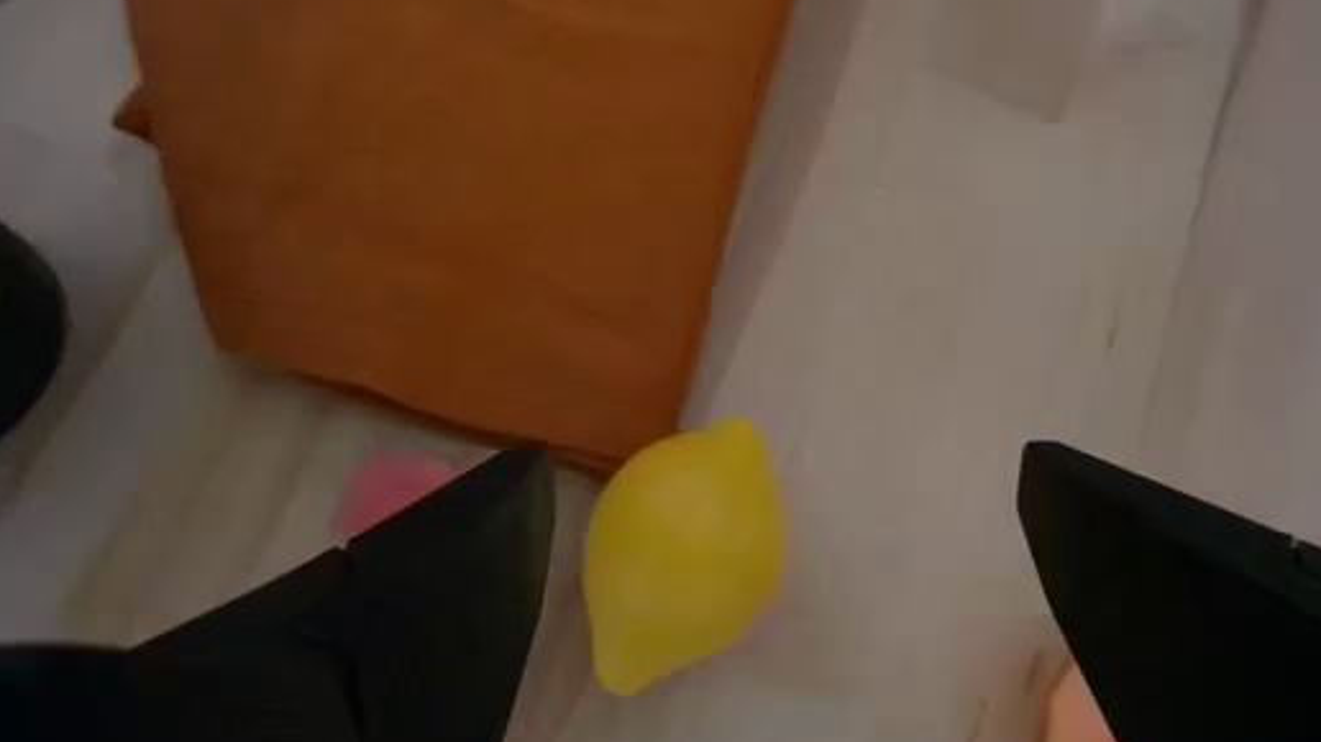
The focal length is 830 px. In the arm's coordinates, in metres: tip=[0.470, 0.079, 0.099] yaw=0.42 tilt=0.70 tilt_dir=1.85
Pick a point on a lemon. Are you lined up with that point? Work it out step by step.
Lemon: pixel (682, 548)
Where the gripper would land if lowered straight down: (731, 542)
Offset right in the picture ≈ -0.010 m
Offset up in the picture ≈ -0.001 m
Picture right, in the arm's axes = (cos(yaw), sin(yaw)) = (cos(0.42), sin(0.42)) = (0.913, 0.408)
Picture up, in the arm's axes = (-sin(yaw), cos(yaw)) = (-0.408, 0.913)
Move = offset right × picture right + offset up × picture up = -0.010 × (0.913, 0.408) + (-0.001) × (-0.408, 0.913) = (-0.009, -0.005) m
New position = tip + move = (0.470, 0.079) + (-0.009, -0.005) = (0.461, 0.074) m
Distance to move = √((-0.009)² + (-0.005)²) = 0.010 m
Lined up (within 0.02 m)? 0.010 < 0.02, so yes
